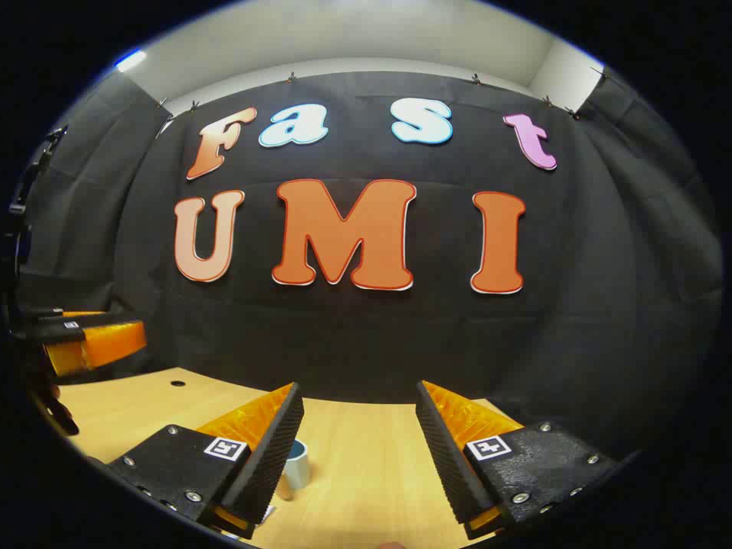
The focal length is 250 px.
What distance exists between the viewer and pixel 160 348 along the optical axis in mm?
510

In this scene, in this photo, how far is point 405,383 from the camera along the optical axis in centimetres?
52.4

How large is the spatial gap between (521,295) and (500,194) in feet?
0.88

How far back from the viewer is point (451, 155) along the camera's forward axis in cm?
47.8

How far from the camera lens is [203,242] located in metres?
0.54

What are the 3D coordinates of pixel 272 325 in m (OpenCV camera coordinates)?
(-0.219, 0.137, 0.534)

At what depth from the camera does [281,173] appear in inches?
19.69

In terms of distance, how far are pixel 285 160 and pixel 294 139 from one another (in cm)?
7.0

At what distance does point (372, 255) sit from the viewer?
49.5 centimetres

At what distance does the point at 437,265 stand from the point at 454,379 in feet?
1.02

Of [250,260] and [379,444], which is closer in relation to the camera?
[379,444]

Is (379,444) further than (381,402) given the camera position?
No

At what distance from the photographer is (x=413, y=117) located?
0.48m

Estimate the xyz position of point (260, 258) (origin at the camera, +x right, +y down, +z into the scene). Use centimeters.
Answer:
(-24.0, -4.4, 52.0)

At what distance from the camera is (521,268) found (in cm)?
48.3

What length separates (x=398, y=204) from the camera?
0.49 m

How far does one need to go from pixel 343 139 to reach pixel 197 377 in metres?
0.88

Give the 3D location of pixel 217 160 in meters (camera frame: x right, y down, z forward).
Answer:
(-0.405, -0.363, 0.516)

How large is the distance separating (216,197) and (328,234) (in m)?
0.34

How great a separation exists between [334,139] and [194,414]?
83.0 cm
